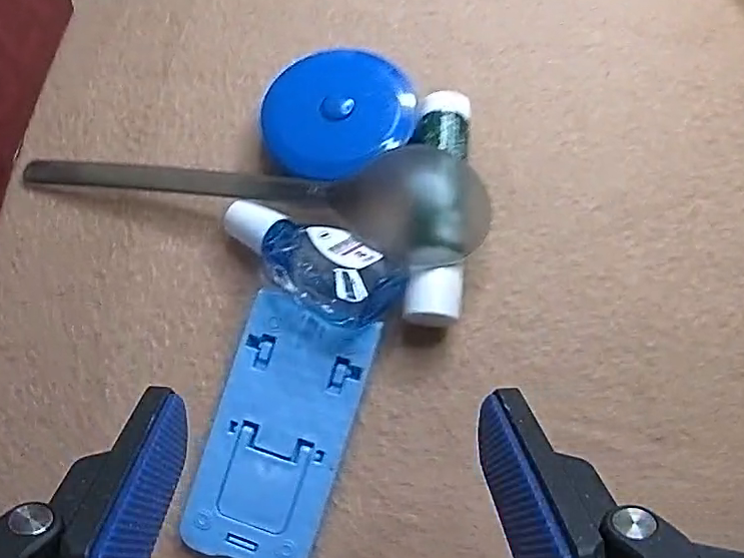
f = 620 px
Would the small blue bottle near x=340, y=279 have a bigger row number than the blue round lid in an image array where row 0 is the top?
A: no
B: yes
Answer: B
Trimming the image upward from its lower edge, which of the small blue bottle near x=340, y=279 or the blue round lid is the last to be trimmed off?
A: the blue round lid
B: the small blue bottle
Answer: A
